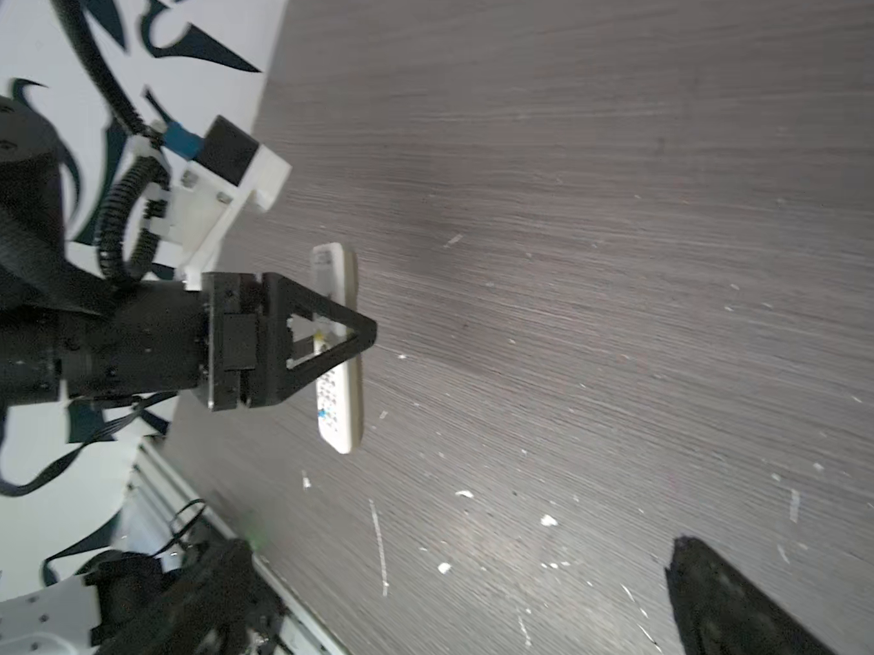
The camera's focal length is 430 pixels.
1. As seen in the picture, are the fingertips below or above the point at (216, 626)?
The fingertips appear above the point at (216, 626) in the picture.
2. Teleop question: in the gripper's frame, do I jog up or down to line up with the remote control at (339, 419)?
For pointing at the remote control at (339, 419), the required vertical shift in the gripper's frame is down.
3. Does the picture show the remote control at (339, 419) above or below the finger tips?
In the picture, the remote control at (339, 419) is above the finger tips.
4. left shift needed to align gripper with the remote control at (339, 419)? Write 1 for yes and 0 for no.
1
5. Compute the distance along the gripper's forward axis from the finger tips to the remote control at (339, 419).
Along where the gripper points, the separation between its tips and the remote control at (339, 419) is 16.9 centimeters.
